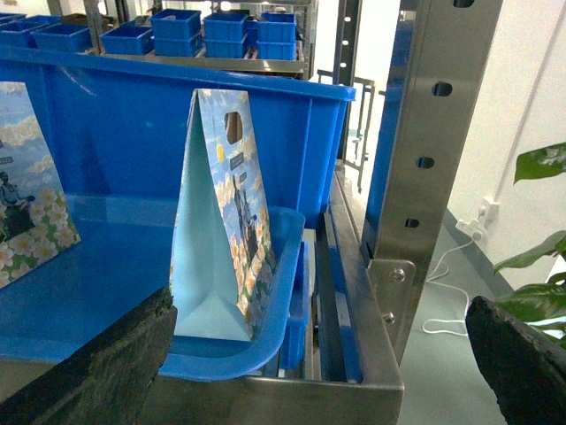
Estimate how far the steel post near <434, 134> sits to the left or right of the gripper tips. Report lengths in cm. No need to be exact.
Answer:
9 cm right.
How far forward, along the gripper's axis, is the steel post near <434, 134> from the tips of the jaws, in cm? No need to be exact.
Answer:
16 cm.
